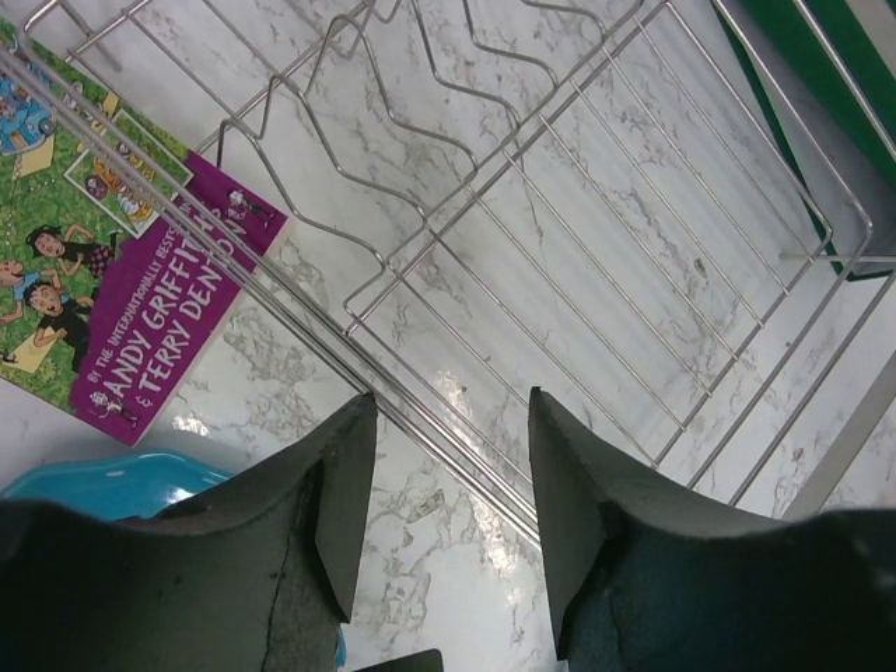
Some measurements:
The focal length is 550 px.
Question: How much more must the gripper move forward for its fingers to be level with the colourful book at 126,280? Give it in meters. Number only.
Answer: 0.095

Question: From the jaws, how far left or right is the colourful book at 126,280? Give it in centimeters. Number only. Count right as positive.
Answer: -14.6

